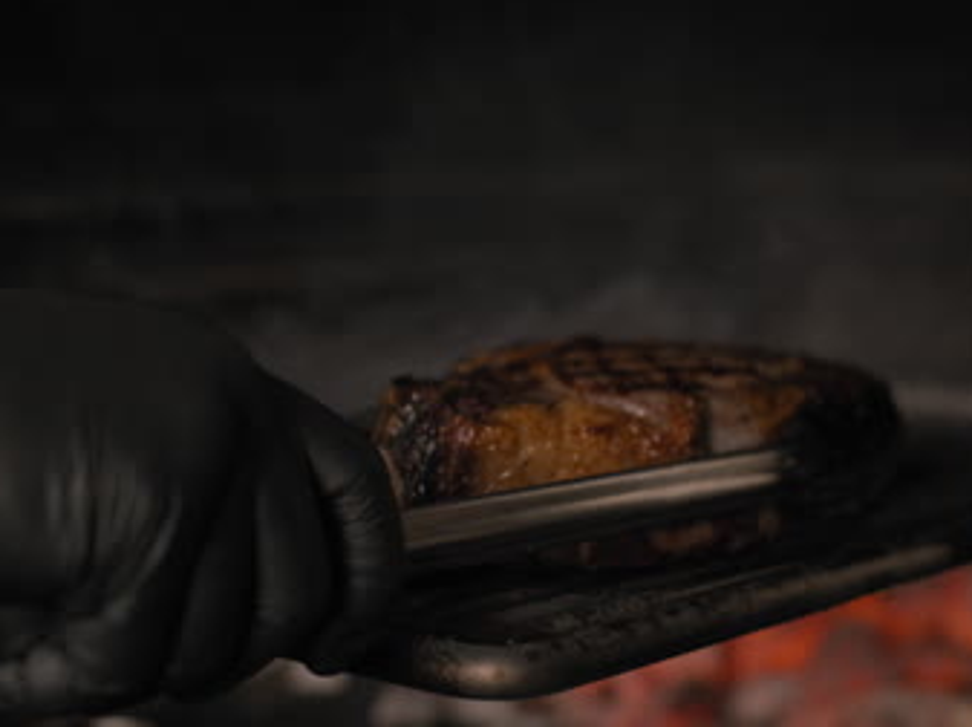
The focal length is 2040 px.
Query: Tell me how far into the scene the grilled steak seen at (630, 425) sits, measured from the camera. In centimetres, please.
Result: 69.5 centimetres.
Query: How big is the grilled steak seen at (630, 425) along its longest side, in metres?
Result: 0.180 metres.
